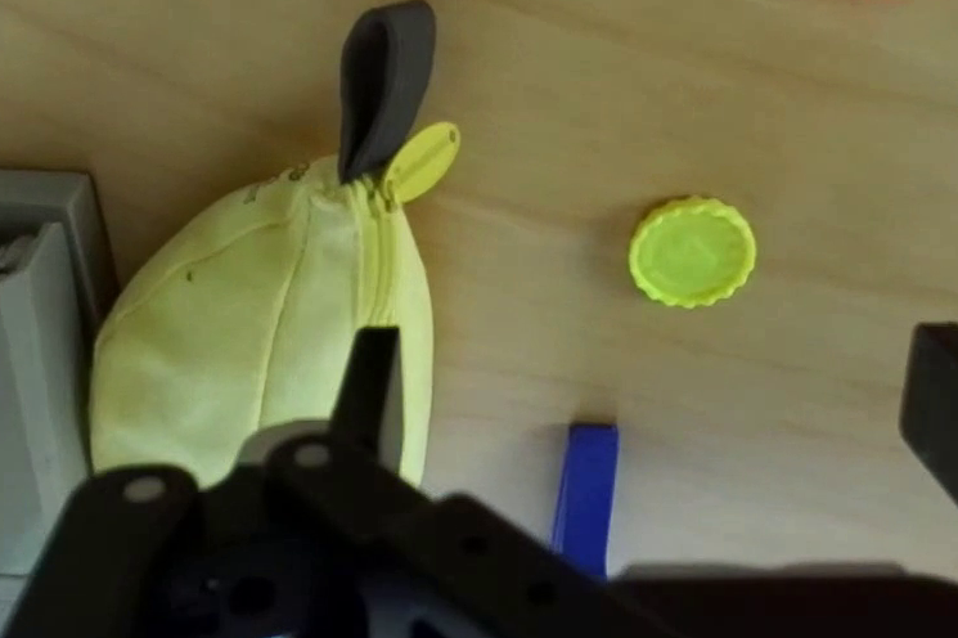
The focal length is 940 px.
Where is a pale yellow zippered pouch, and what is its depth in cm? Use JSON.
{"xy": [238, 313], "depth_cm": 22.4}
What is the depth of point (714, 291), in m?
0.251
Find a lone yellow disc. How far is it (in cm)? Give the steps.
Location: (691, 254)
Opposite edges: (628, 264), (756, 241)
Size in the image = sqrt((756 - 628)^2 + (264 - 241)^2) = 130 px
Physical size: about 3.3 cm
Depth = focal length * physical size / size in the image = 940 * 3.3 / 130 = 23.9 cm
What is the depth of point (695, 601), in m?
0.092
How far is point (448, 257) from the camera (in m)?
0.258
